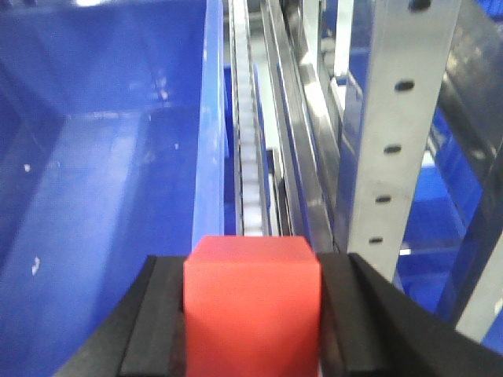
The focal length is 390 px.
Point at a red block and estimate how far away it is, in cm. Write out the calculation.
Pixel: (252, 303)
Opposite edges: (183, 306), (321, 306)
Size in pixels = 321 - 183 = 138 px
Physical size ~ 3.2 cm
Depth = focal length * physical size / size in pixels = 390 * 3.2 / 138 = 9.0 cm
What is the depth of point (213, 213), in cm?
26.3
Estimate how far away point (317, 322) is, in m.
0.094
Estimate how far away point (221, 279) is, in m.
0.090
